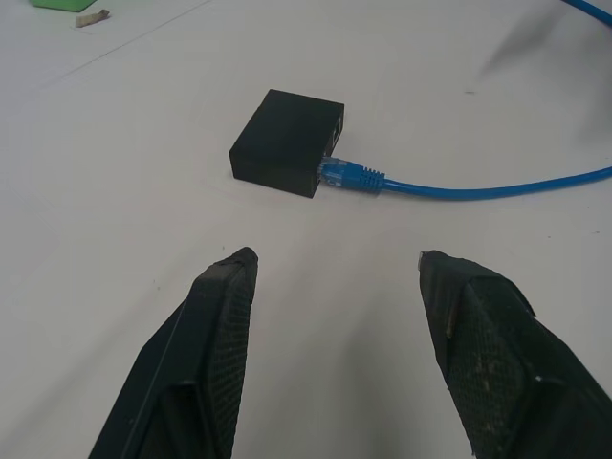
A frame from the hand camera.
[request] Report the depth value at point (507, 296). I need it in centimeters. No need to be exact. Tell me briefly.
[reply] Around 7 cm.
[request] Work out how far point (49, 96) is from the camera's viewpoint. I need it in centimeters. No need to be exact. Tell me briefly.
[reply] Estimated at 24 cm.
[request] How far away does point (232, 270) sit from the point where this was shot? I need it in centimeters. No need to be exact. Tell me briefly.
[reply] Roughly 8 cm.
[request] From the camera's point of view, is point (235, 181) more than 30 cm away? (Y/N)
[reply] N
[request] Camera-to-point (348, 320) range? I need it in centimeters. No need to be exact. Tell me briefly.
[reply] Somewhere near 15 cm.
